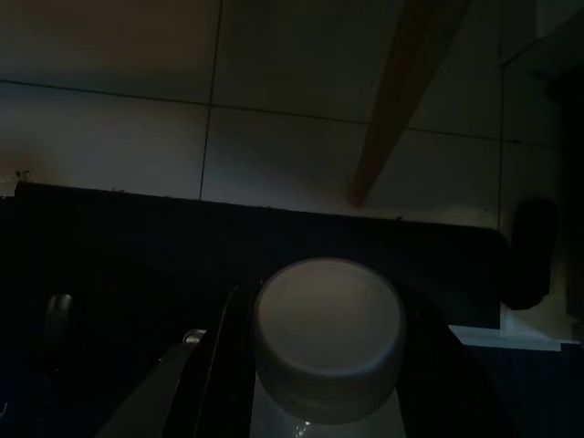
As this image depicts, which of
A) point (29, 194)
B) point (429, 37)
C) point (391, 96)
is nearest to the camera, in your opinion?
point (429, 37)

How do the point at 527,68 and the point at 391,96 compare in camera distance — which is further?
the point at 527,68

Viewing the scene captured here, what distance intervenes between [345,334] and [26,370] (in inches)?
23.02

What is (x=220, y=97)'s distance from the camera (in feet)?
1.873

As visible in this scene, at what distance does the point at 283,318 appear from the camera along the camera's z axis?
7.8 centimetres

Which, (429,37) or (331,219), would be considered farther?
(331,219)

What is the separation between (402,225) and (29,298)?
1.787 ft

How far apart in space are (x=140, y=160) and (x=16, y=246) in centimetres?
20.5

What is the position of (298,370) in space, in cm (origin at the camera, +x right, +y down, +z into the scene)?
(0.2, 3.0, 7.2)

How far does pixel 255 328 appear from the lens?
79mm

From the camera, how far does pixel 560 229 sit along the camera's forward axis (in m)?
0.597

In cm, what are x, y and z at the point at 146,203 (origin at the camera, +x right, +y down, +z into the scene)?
(-21.1, -1.8, 54.3)

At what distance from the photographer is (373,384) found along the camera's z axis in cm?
7.3

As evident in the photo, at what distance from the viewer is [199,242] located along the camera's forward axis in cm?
54.3

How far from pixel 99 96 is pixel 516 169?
0.668 meters

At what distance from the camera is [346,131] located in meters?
0.582

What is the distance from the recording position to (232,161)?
0.563 m

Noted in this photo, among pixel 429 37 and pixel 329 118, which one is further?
pixel 329 118

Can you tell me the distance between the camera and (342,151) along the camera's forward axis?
22.77 inches

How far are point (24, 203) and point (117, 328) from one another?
0.220 metres

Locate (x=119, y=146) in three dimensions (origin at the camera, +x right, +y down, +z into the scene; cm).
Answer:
(-25.3, -10.3, 54.9)

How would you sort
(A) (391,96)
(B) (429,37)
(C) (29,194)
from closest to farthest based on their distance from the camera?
(B) (429,37) → (A) (391,96) → (C) (29,194)

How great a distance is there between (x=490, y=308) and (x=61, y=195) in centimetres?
66.5
